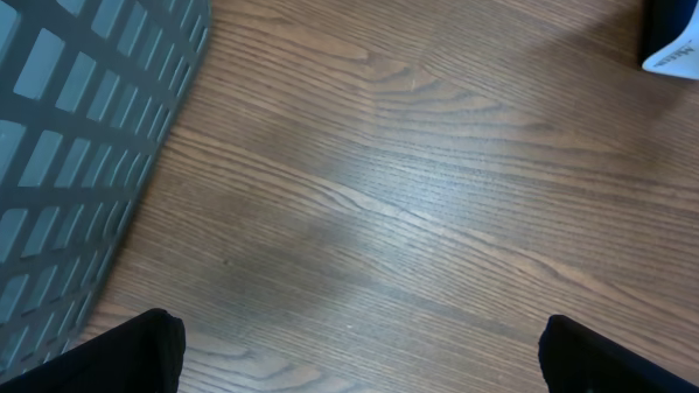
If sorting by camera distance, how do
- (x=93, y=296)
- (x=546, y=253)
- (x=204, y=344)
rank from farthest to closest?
(x=546, y=253) > (x=204, y=344) > (x=93, y=296)

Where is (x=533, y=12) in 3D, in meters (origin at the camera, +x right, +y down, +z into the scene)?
(0.175, -0.176, 0.354)

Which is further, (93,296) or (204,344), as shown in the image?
(204,344)

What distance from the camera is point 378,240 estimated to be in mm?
340

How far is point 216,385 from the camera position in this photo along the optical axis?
0.328 m

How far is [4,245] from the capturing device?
16.5 cm

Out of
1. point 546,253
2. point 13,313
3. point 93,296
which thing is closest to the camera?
point 13,313

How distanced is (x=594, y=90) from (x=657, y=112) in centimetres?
6.9

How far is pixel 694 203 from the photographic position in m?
0.361

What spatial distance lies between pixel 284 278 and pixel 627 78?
1.238 feet

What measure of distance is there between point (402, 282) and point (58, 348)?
26.5 cm

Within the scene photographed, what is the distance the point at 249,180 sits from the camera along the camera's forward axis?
33.3 centimetres

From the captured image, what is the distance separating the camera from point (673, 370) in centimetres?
35.6

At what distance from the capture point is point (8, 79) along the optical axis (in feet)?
0.436

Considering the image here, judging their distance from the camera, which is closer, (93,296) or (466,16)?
(93,296)

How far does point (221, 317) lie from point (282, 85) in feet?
0.688

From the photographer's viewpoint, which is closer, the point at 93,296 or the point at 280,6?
the point at 93,296

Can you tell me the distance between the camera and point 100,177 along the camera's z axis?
224mm

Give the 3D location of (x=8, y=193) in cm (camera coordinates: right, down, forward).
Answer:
(-13.8, -0.1, 15.5)

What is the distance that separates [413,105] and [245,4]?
17.4cm

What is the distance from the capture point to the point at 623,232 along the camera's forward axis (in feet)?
1.166

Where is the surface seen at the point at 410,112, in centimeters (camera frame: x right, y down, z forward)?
(5.5, -7.6, 34.4)

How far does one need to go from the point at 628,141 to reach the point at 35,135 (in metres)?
0.447
